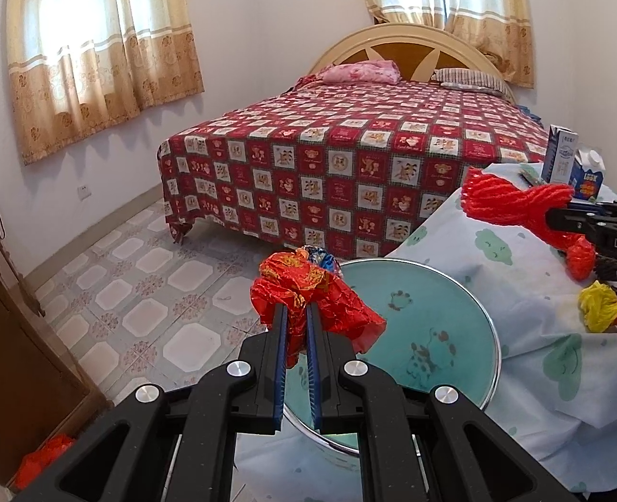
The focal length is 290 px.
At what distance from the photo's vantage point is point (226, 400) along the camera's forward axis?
64 millimetres

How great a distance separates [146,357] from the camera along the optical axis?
0.923 metres

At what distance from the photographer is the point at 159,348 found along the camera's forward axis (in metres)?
0.958

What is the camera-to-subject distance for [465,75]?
1.739 metres

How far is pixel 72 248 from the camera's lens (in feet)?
4.889

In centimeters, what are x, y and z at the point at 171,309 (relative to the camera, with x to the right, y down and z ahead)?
(-57.3, 25.1, 112.5)

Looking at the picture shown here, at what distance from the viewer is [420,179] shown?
2.436 feet

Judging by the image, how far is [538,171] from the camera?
478mm

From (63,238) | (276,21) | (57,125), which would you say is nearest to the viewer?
(57,125)

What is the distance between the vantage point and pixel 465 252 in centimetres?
32.4

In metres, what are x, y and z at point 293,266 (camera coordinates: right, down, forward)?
(-0.007, 0.007, 0.138)

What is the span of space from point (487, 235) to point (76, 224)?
6.921 ft

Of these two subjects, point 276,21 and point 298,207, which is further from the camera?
point 276,21

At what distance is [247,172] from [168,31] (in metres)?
1.698

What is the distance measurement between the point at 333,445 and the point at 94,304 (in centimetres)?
145.9

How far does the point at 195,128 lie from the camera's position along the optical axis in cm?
116.6

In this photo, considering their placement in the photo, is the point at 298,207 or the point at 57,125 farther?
the point at 57,125

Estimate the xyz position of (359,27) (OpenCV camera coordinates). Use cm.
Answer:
(49.9, -204.3, 211.9)

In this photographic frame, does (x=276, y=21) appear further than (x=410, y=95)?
Yes

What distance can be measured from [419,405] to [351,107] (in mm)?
1310

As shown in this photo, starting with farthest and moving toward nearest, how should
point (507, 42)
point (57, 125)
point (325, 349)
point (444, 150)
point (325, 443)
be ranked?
point (507, 42)
point (57, 125)
point (444, 150)
point (325, 443)
point (325, 349)

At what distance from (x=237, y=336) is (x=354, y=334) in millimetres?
947

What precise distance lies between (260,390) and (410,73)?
9.128 feet
